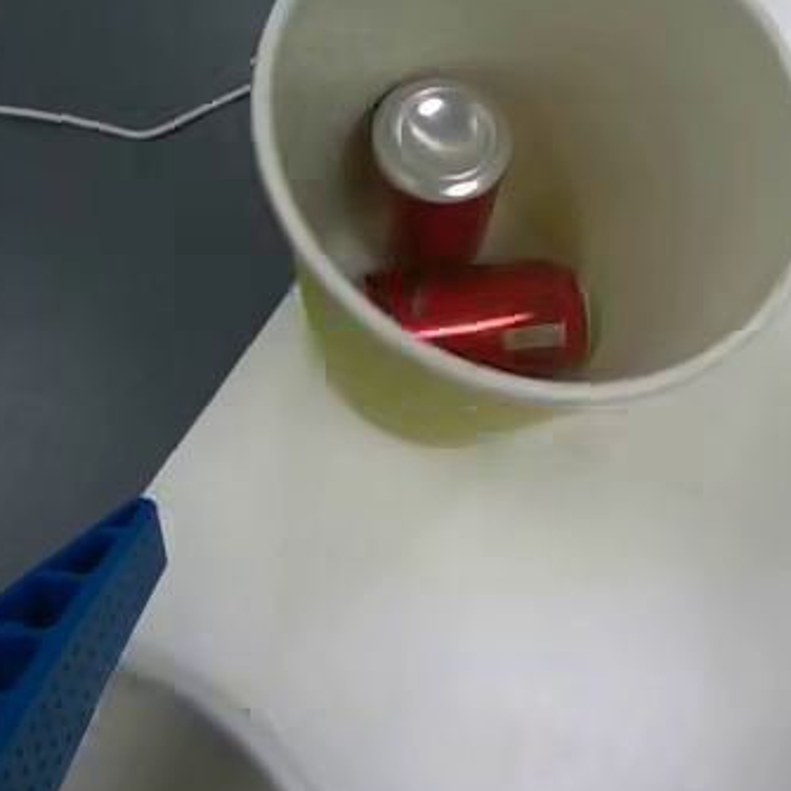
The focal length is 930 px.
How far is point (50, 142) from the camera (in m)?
1.288
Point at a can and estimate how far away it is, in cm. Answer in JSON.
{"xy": [442, 164], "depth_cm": 41.5}
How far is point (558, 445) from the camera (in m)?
0.529
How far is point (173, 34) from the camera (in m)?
1.384
